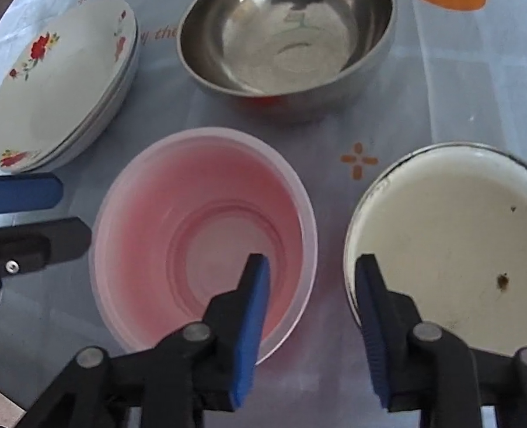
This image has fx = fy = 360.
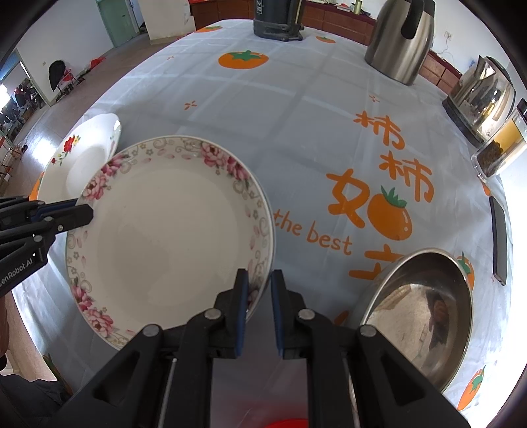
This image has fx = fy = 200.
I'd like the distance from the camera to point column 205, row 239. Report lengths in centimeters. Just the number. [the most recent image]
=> 15.1
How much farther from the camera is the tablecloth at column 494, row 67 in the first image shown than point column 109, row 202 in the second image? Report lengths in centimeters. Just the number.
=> 4.3
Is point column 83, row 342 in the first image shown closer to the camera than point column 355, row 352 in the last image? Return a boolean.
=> false
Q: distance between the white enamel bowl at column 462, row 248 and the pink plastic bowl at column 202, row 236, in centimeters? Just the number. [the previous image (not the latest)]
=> 14.4
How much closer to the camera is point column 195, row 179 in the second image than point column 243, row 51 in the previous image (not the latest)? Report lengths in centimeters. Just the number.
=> 6.8
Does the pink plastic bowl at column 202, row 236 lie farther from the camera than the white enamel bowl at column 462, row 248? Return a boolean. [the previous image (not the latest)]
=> true
